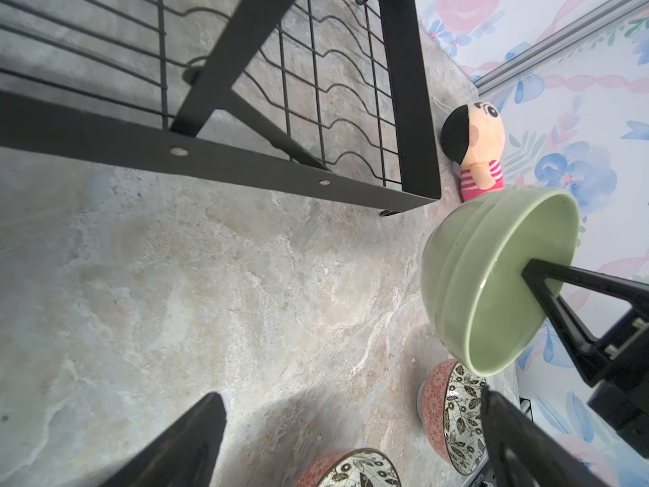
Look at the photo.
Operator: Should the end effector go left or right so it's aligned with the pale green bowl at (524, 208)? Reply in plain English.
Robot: The side of the gripper that the pale green bowl at (524, 208) is on is the right.
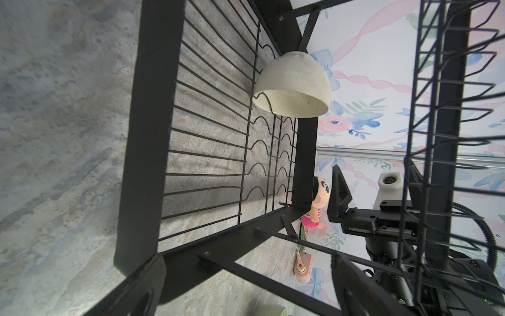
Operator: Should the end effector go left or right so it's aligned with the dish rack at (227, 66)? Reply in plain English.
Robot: The side of the gripper that the dish rack at (227, 66) is on is the left.
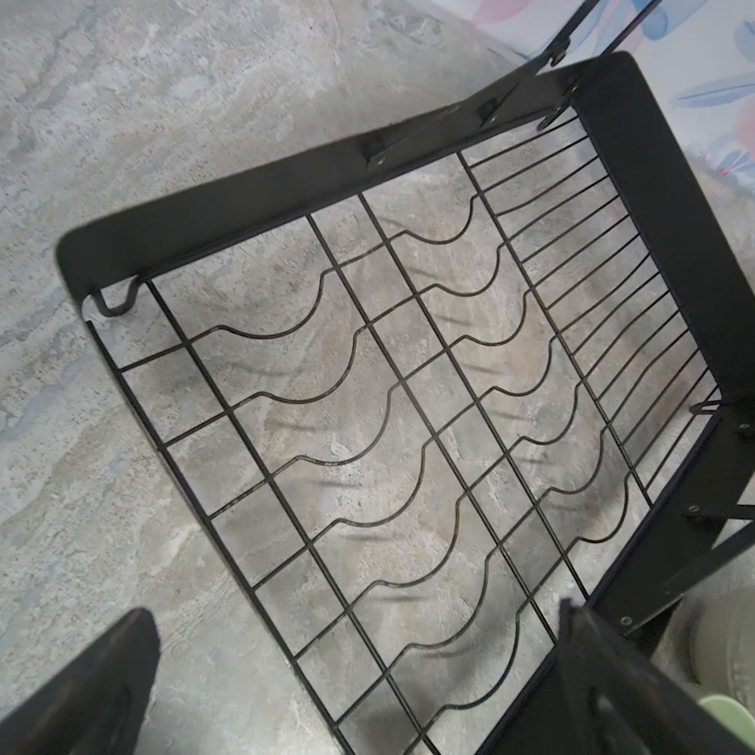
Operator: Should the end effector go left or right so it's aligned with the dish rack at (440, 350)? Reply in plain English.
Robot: The side of the gripper that the dish rack at (440, 350) is on is the right.
